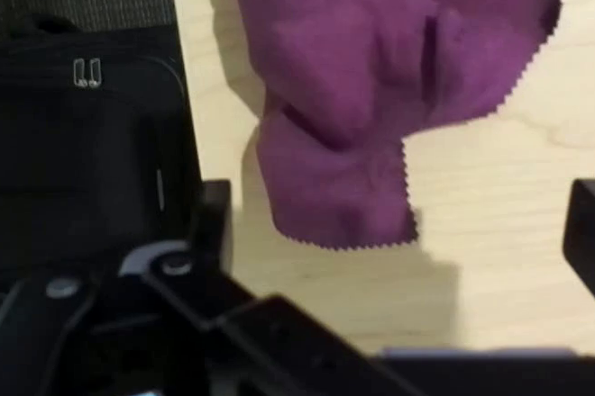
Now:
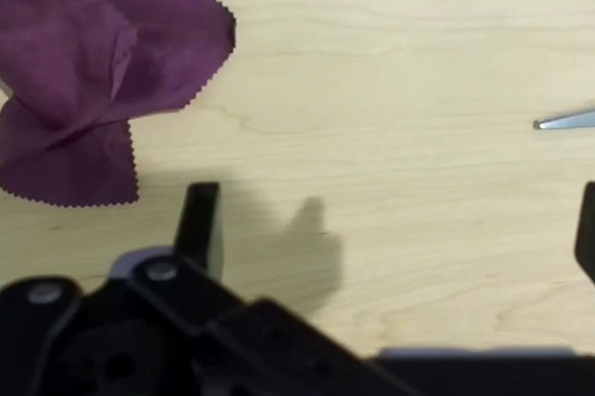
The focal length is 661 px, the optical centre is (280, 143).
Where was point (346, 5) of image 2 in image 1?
out of view
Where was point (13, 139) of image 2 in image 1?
[292, 163]
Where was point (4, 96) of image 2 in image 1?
[254, 116]
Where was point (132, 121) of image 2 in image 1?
[408, 139]
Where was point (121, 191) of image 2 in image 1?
[390, 228]
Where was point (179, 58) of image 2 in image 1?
[485, 53]
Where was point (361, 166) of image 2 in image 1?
out of view
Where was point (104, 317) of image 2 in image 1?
on the gripper
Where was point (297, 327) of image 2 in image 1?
on the gripper
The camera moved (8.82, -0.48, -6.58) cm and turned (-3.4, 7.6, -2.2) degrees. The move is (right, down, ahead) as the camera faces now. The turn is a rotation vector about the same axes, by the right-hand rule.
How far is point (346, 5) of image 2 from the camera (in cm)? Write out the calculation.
In image 1: out of view, so can't triangulate
Estimated depth ≈ 31.6 cm
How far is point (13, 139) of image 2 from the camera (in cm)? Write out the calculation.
In image 1: (292, 163)
Lens distortion: small
Corrected for the turn = (292, 163) rotated by (3.4, -7.6, 2.2) degrees = (204, 122)
Parallax in x = 204 - 13 = 191 px
Pixels from centre = 204 - 280 = -76 px
Depth = (focal length * move right - pixels from centre * move ahead) / parallax = (661 * 8.82 - (-76) * (-6.58)) / 191 = (5830.02 - 500.08) / 191 = 5329.94 / 191 = 27.9 cm
